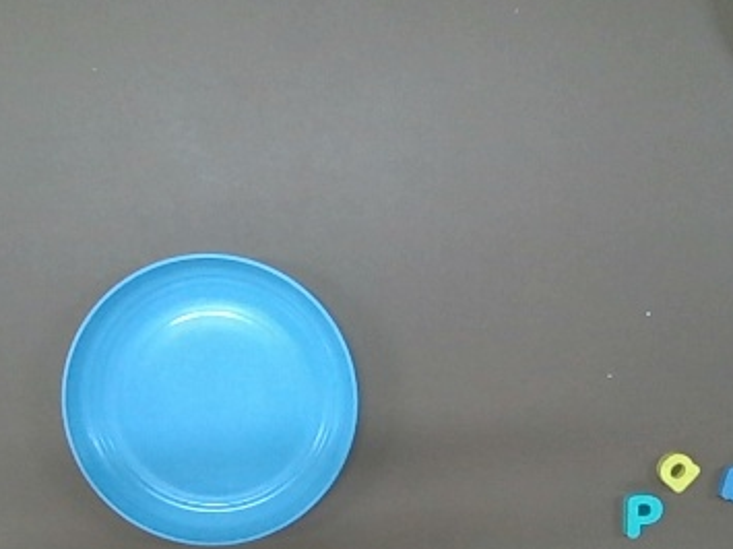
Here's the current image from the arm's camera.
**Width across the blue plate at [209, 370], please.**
Around 0.196 m.

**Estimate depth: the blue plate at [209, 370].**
Around 0.551 m.

